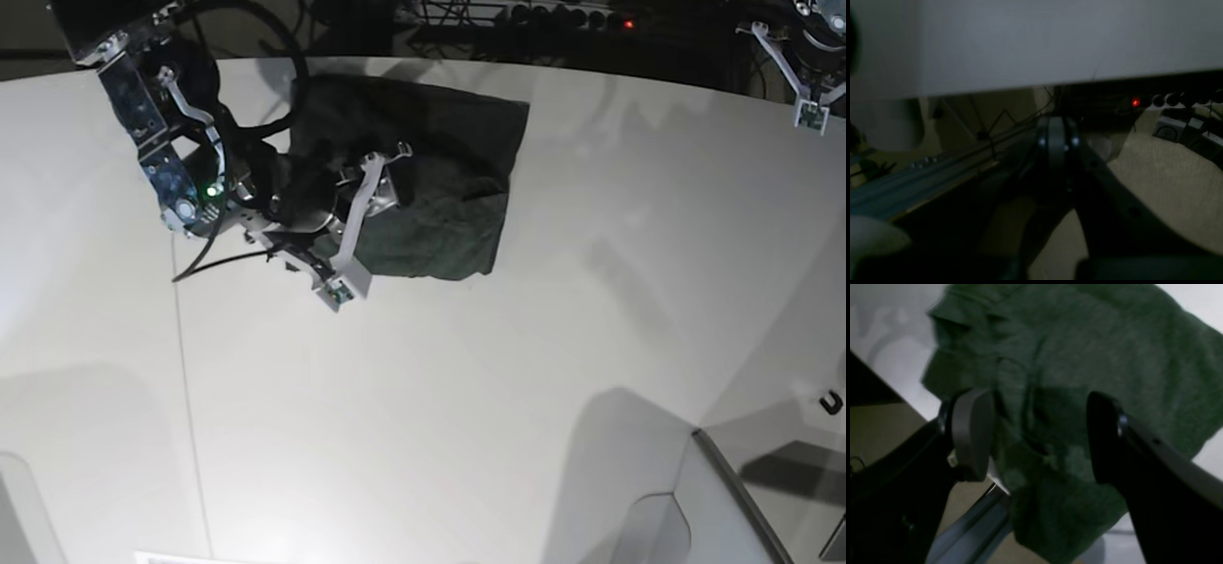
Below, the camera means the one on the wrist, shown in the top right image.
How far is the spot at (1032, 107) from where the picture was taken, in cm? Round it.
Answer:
99 cm
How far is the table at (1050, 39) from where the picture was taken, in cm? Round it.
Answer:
15 cm
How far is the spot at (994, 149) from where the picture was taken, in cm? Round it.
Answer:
56 cm
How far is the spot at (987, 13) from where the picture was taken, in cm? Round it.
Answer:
18 cm
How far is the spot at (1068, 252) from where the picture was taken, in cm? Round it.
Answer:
123 cm
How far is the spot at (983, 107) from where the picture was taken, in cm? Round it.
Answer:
117 cm
